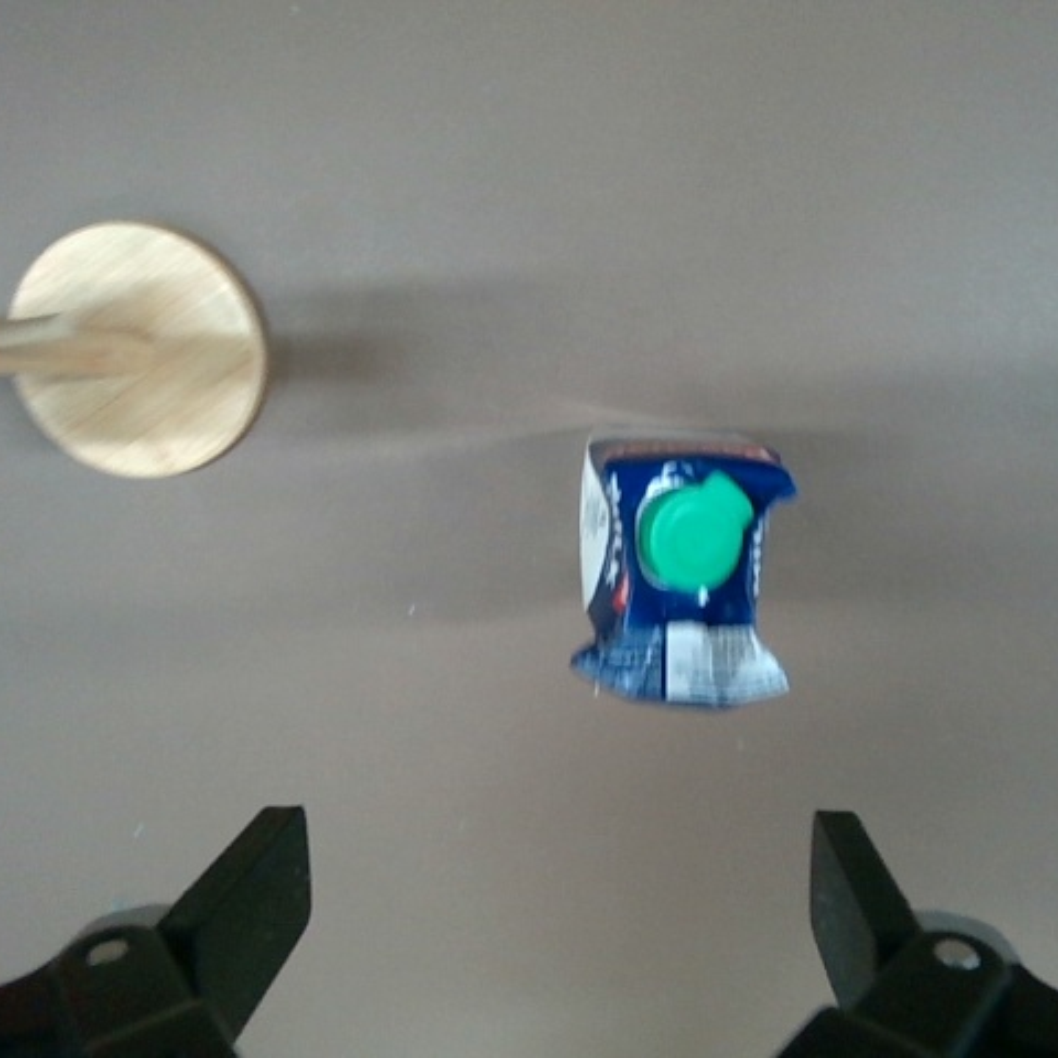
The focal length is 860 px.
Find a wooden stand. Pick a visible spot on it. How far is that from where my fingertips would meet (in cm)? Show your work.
Where the fingertips would meet: pixel (559, 861), depth: about 16.4 cm
Wooden stand: pixel (139, 347), depth: about 40.9 cm
Ahead = object depth - fingertip depth = 40.9 - 16.4 = 24.5 cm
Right of the fingertips: about -21.8 cm
Down from the fingertips: about -15.4 cm
Distance = sqrt(ahead^2 + right^2 + down^2) = sqrt(24.5^2 + (-21.8)^2 + (-15.4)^2) = 36.2 cm
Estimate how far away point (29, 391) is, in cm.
42.3
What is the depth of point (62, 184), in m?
0.414
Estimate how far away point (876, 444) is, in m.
0.446
